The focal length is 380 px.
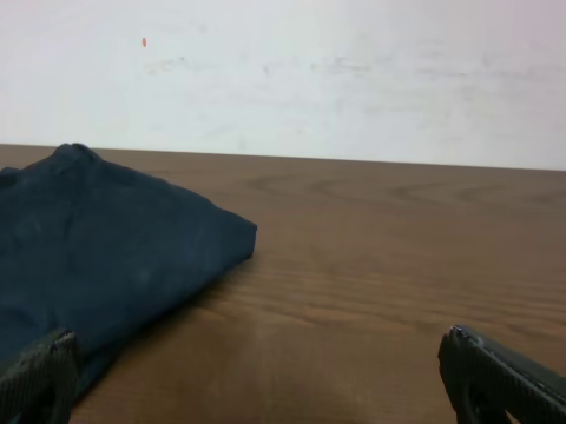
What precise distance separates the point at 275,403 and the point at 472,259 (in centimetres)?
26.5

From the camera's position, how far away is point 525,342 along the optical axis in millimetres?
320

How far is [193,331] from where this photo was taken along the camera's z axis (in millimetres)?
306

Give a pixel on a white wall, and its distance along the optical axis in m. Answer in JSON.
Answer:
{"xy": [295, 71], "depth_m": 0.545}

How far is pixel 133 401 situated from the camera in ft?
0.83

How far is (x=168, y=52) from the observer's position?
532 millimetres

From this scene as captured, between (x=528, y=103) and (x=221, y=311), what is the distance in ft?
1.74

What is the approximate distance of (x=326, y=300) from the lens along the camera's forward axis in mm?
345

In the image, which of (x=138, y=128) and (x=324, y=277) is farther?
(x=138, y=128)

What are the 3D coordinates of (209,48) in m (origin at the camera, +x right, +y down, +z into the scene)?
(-0.104, -0.229, 0.530)

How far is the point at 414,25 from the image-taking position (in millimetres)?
516

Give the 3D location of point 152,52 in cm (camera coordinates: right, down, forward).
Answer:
(-18.5, -22.7, 53.2)

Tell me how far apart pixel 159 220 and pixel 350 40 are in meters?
0.38

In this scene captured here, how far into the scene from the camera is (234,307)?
331 millimetres

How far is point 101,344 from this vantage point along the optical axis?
0.756ft

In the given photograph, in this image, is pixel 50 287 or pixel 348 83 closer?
pixel 50 287

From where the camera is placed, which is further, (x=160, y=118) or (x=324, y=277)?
(x=160, y=118)

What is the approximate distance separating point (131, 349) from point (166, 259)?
81 millimetres
